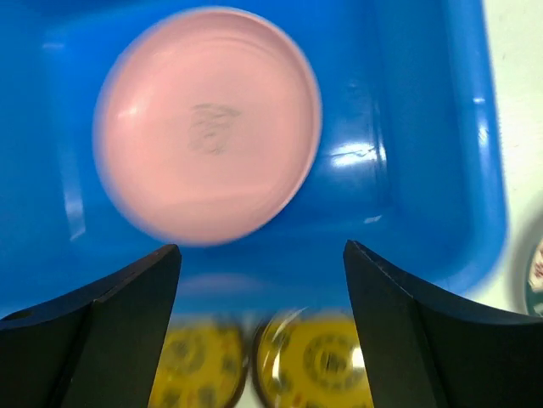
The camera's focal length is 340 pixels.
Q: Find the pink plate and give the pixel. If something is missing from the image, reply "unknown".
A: (208, 124)
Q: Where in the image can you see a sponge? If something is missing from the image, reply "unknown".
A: unknown
